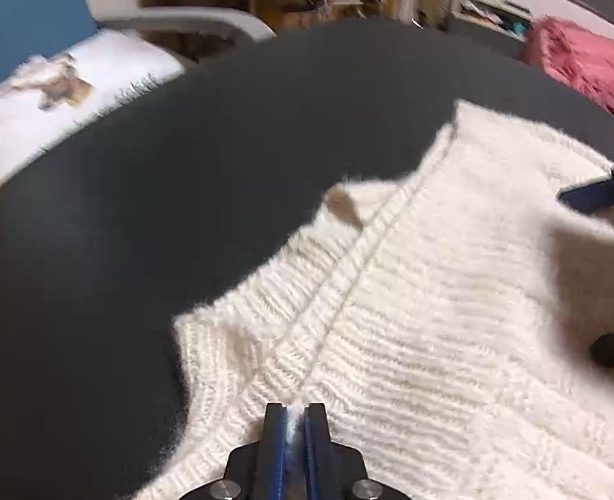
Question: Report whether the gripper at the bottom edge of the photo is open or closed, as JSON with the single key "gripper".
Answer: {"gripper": "closed"}

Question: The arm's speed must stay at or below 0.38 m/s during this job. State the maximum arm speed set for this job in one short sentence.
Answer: The maximum arm speed is 0.38 m/s.

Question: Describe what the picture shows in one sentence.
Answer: A cream-coloured knitted garment lies on a dark table with a rounded edge, with gripper fingers at the bottom of the view and a pink cloth and other items in the background.

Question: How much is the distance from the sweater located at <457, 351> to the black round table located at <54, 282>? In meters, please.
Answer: approximately 0.200 m

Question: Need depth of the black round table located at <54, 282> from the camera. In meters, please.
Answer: approximately 0.177 m

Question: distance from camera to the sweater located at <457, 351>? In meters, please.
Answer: approximately 0.122 m

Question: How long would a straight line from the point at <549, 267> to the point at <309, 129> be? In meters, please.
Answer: approximately 0.195 m

